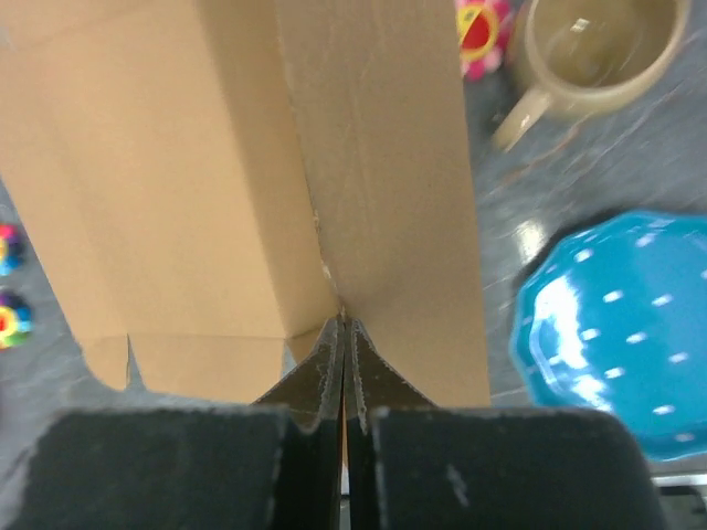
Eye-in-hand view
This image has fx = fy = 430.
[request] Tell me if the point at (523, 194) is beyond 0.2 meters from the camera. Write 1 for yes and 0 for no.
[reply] 1
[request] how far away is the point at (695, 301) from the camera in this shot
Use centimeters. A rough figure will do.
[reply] Estimated at 33 centimeters.
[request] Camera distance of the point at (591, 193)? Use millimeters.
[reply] Estimated at 347 millimeters.
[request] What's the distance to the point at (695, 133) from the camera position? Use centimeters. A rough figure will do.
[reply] About 32 centimeters from the camera.
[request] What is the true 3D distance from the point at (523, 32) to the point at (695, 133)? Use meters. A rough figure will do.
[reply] Roughly 0.16 meters.
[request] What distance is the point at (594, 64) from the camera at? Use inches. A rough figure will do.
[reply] Maybe 13 inches.
